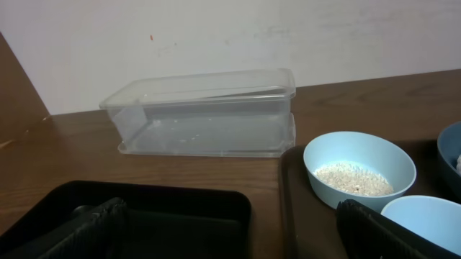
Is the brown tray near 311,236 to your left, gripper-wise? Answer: no
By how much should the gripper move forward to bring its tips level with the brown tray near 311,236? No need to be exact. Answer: 10 cm
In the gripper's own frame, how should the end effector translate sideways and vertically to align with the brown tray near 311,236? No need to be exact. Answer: 9 cm right, 14 cm down
